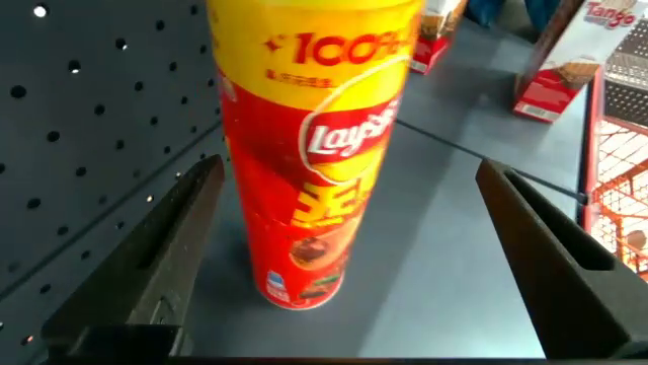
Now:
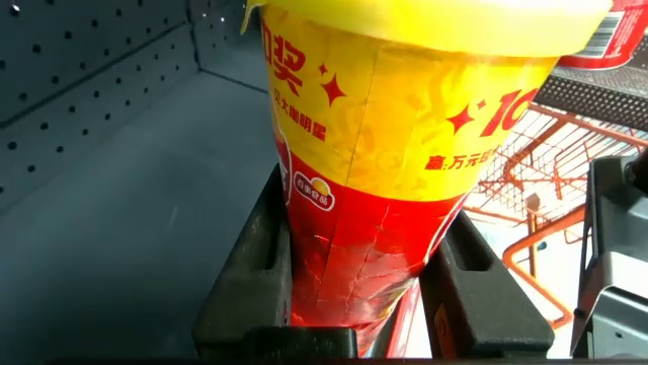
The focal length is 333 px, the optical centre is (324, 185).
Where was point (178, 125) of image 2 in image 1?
hidden
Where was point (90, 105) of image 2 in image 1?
hidden
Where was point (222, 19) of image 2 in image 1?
hidden
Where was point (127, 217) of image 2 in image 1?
hidden
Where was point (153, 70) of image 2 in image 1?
hidden
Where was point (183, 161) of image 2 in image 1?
hidden
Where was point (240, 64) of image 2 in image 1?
hidden
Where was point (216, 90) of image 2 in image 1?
hidden
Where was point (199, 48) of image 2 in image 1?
hidden
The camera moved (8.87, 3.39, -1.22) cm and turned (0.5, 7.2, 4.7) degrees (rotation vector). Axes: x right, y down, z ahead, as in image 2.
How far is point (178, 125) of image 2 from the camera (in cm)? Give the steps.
In image 1: hidden, so can't triangulate
Estimated depth ≈ 32.7 cm
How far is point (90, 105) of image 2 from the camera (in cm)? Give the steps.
In image 1: hidden, so can't triangulate
Estimated depth ≈ 27.9 cm
